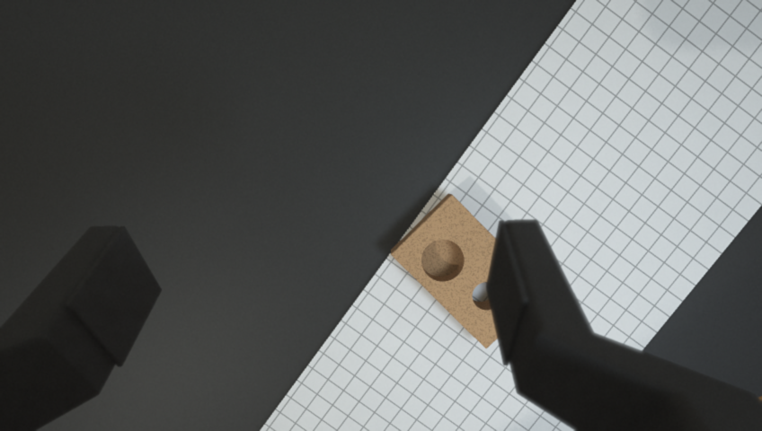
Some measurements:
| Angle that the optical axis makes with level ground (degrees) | 85 |
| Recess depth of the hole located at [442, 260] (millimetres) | 17 |
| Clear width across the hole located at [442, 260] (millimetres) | 32 |
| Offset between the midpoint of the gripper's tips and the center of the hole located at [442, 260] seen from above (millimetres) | 69 |
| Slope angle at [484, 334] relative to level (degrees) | 0 |
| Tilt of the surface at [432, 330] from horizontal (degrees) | 0 |
